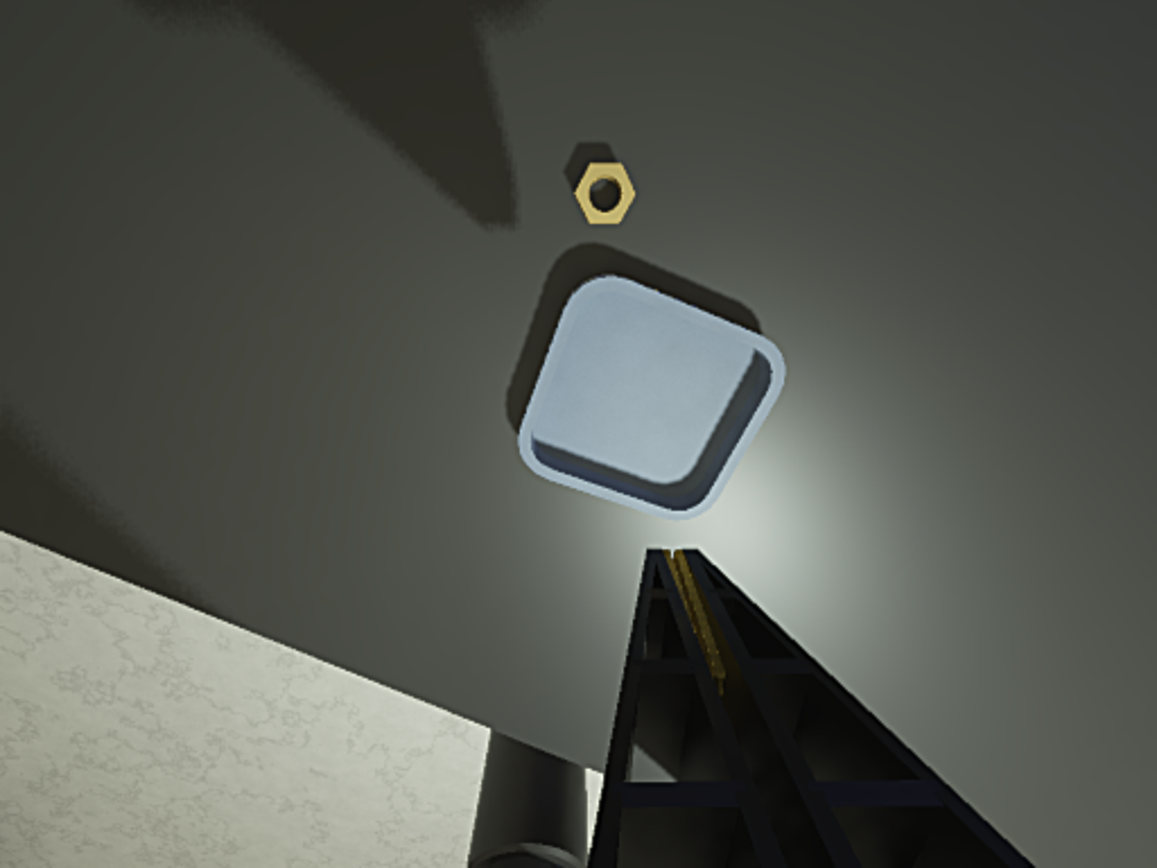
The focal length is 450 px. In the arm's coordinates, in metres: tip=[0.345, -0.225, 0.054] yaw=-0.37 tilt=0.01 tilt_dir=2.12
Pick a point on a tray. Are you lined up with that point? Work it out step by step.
Tray: pixel (647, 398)
Where the gripper would land: (625, 417)
Error right in the image ≈ 0.009 m
Error up in the image ≈ 0.009 m
Image right, in the arm's axes = (cos(yaw), sin(yaw)) = (cos(-0.37), sin(-0.37)) = (0.932, -0.362)
Image up, in the arm's axes = (-sin(yaw), cos(yaw)) = (0.362, 0.932)
Move = error right × image right + error up × image up = 0.009 × (0.932, -0.362) + 0.009 × (0.362, 0.932) = (0.012, 0.005) m
Target = tip + move = (0.345, -0.225) + (0.012, 0.005) = (0.357, -0.220) m
Distance to move = √(0.012² + 0.005²) = 0.013 m
Lined up (within 0.02 m)? 0.013 < 0.02, so yes
